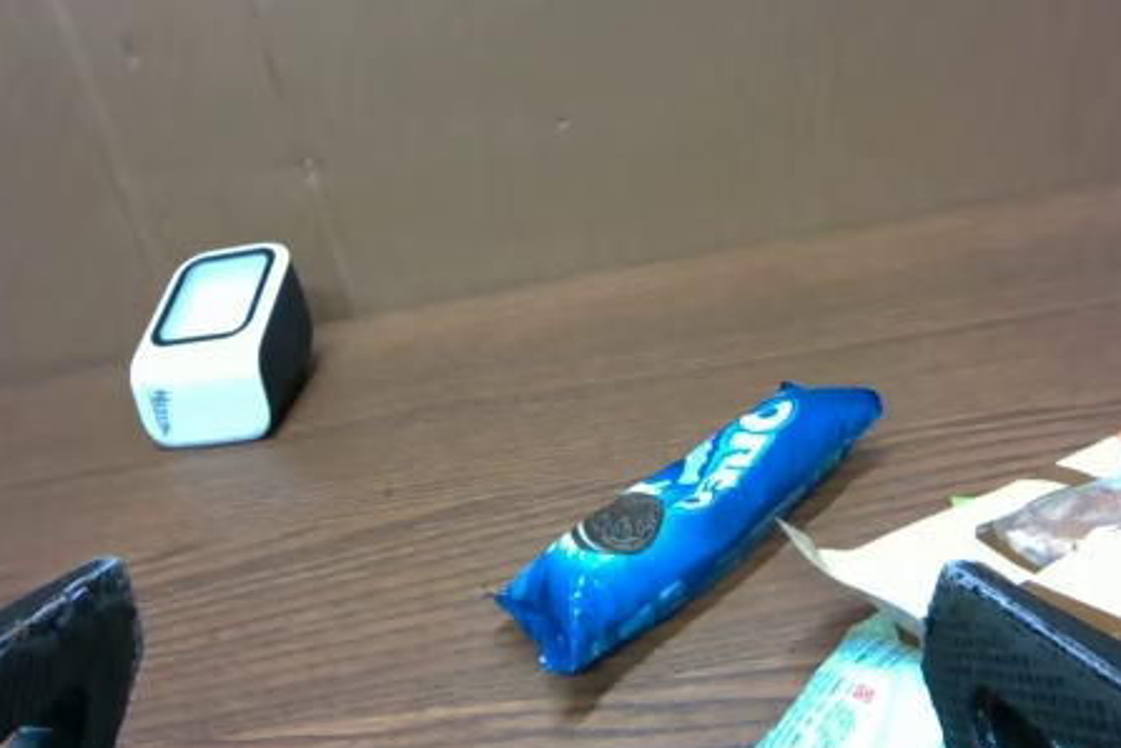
Would you say the blue cookie pack is wider than 0.9 inches? Reply YES or NO.
Answer:
YES
Let me know the depth of the mint wrapper. Use inches. No need to be exact. Spell it out.
Answer:
nine inches
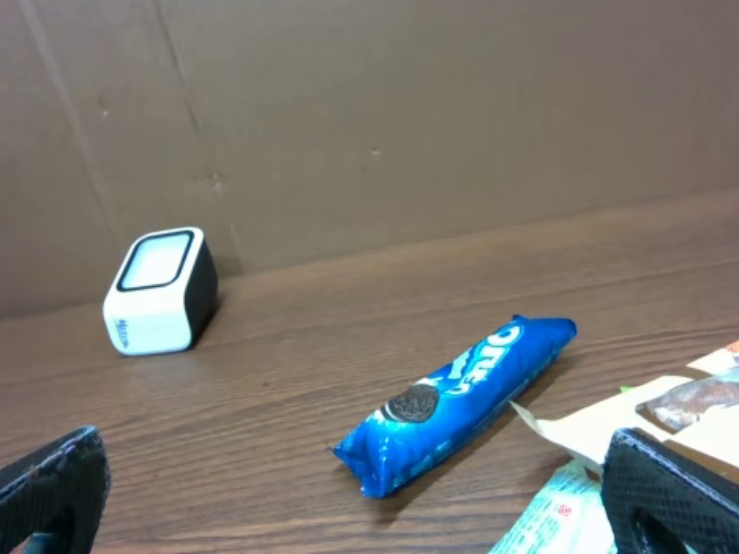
Would you say the blue Oreo pack is wider than 5 inches? Reply YES or NO.
Answer:
NO
Let me know the depth of the blue Oreo pack. Use inches. No need to be exact. Spell it out.
Answer:
thirteen inches
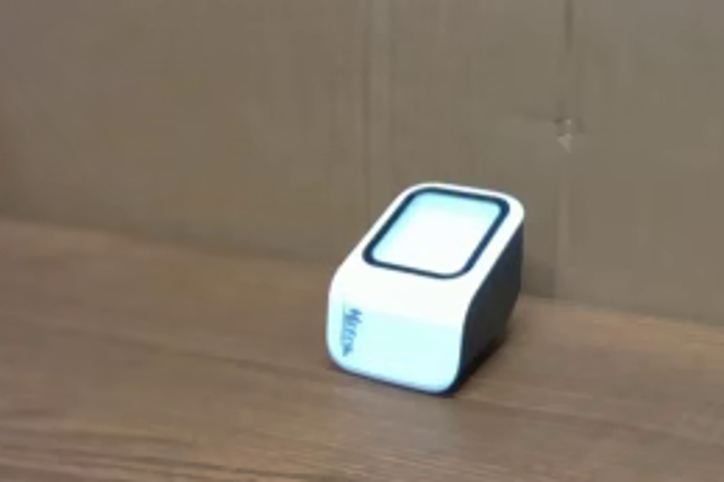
Would you say the scanner is wider than 1.9 inches? Reply YES or NO.
Answer:
YES
Let me know the depth of the scanner. Use inches. No need to be exact. Spell it out.
Answer:
twenty inches
